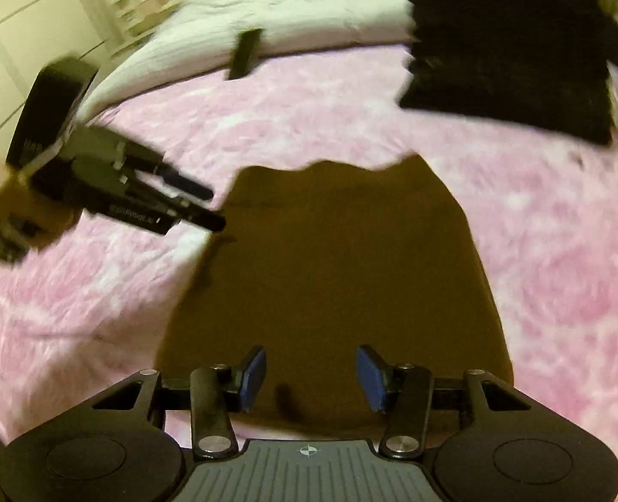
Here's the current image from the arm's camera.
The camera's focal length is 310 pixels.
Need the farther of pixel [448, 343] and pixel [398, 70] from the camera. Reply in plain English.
Probably pixel [398, 70].

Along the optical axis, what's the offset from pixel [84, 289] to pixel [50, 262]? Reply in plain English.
Estimated 0.071 metres.

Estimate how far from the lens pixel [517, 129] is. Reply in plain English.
Somewhere near 0.333 metres.

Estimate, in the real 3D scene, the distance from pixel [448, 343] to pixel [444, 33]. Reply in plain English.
Roughly 0.371 metres.

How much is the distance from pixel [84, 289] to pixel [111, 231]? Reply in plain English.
About 0.094 metres, straight-line.

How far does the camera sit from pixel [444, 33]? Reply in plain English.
Maybe 0.313 metres.

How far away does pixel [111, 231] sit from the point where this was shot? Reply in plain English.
Looks like 0.394 metres.

